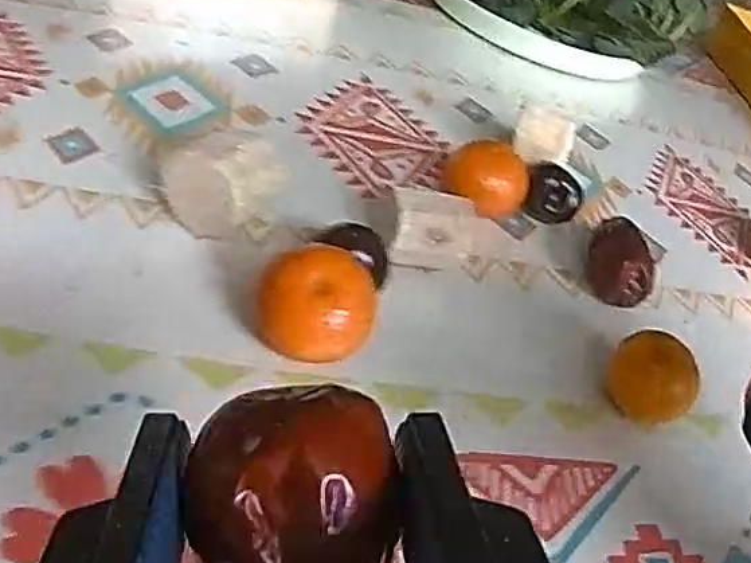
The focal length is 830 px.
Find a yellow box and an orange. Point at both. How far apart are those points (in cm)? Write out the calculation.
Yellow box: at (748, 46), depth ≈ 54.2 cm
Orange: at (315, 308), depth ≈ 24.3 cm
Difference in the image plane ≈ 36.9 cm
Depth difference = 54.2 - 24.3 = 29.9 cm
Distance = √(difference in the image plane² + depth difference²) = √(36.9² + 29.9²) = 47.5 cm
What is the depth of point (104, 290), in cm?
26.4
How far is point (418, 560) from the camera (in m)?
0.10
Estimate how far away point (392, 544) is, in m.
0.11
